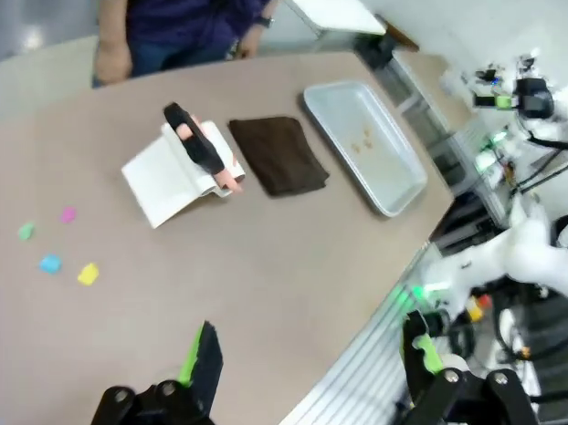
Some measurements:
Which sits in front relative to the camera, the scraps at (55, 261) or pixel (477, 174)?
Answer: the scraps at (55, 261)
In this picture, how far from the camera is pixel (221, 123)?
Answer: 58.4cm
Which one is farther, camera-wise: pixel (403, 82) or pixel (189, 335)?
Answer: pixel (403, 82)
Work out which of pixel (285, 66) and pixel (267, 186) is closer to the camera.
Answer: pixel (267, 186)
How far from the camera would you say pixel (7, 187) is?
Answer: 33.4cm
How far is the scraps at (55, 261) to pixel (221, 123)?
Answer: 37.0cm
